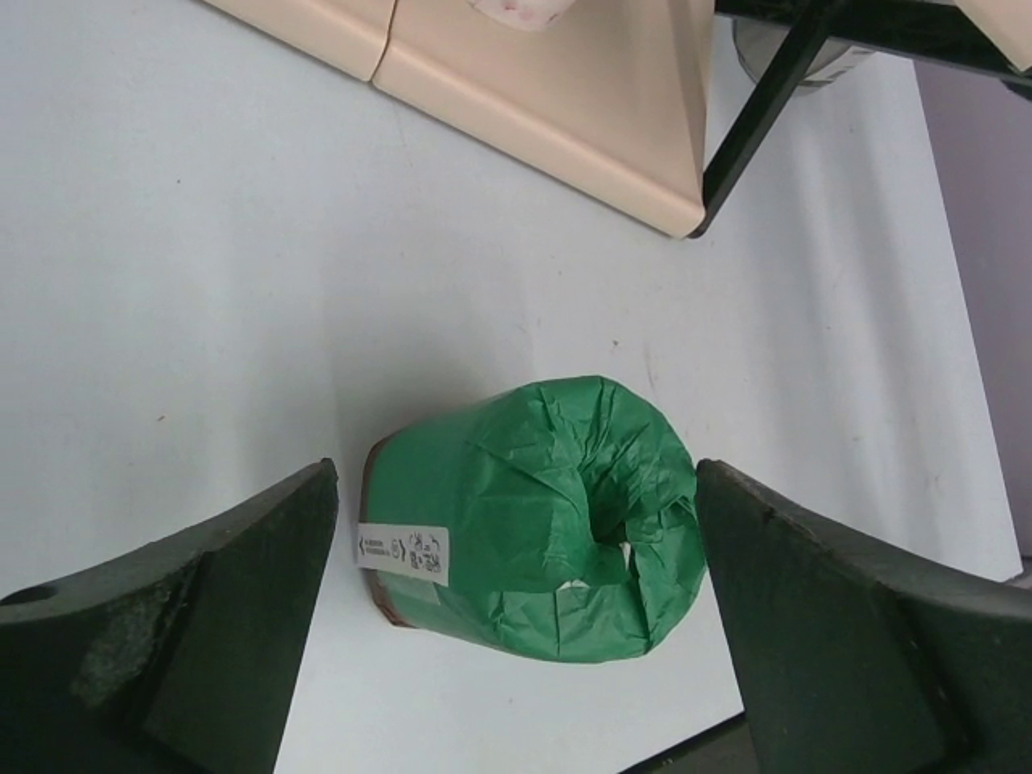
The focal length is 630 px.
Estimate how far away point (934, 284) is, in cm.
66.2
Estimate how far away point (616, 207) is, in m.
0.415
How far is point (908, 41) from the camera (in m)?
0.343
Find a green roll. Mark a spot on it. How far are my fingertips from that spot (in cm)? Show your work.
Where the fingertips would meet: pixel (513, 467), depth ≈ 14.9 cm
Green roll: pixel (528, 528), depth ≈ 20.5 cm
Ahead = object depth - fingertip depth = 20.5 - 14.9 = 5.6 cm
Right of the fingertips ≈ 0.4 cm
Down from the fingertips ≈ 2.6 cm
Distance = sqrt(ahead^2 + right^2 + down^2) = sqrt(5.6^2 + 0.4^2 + 2.6^2) = 6.2 cm
